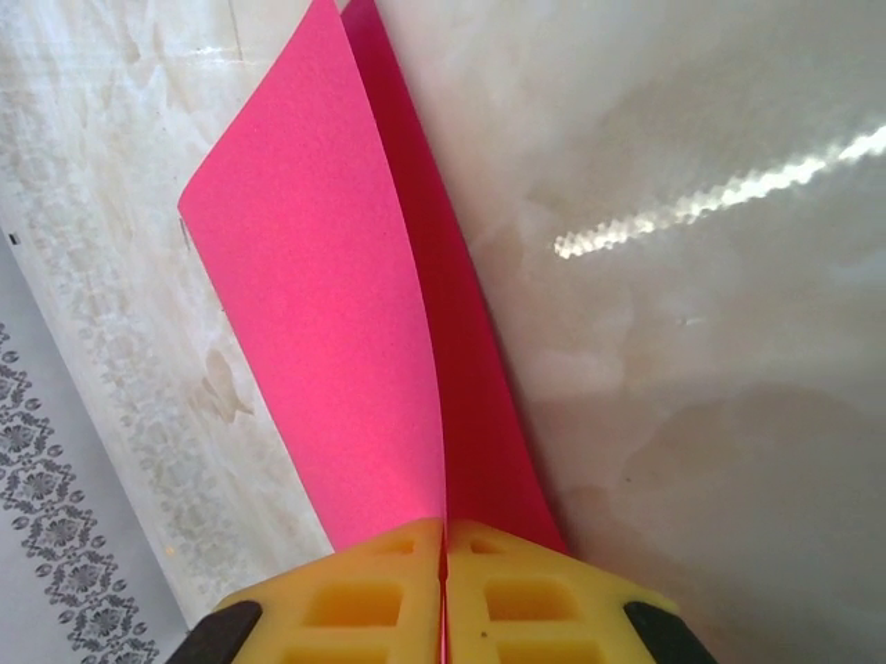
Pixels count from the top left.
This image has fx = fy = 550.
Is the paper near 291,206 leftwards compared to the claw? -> yes
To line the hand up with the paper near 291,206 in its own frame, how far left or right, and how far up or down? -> left: 0.029 m / up: 0.050 m
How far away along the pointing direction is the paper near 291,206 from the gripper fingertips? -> 0.036 m
